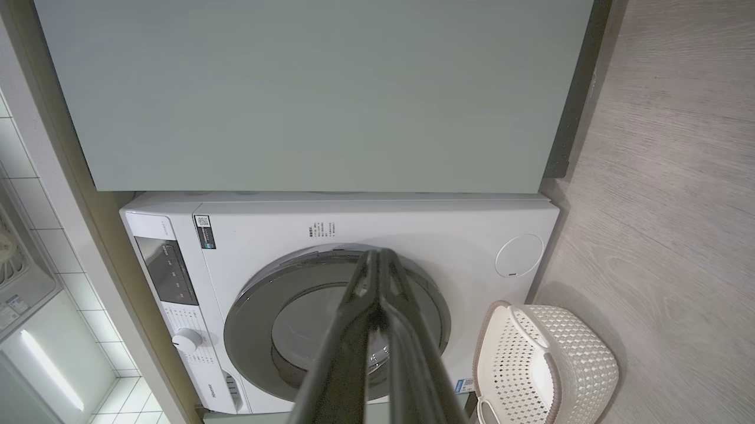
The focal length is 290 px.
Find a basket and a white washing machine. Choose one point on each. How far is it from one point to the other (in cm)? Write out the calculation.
Basket: at (562, 364), depth ≈ 47.7 cm
White washing machine: at (248, 255), depth ≈ 56.3 cm
Gap in the image plane ≈ 59.1 cm
Depth gap = 56.3 − 47.7 = 8.6 cm
Total distance = √(gap in the image plane² + depth gap²) = √(59.1² + 8.6²) = 59.7 cm
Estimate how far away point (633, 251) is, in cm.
49.2
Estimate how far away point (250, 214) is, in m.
0.53
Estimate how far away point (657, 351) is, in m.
0.45
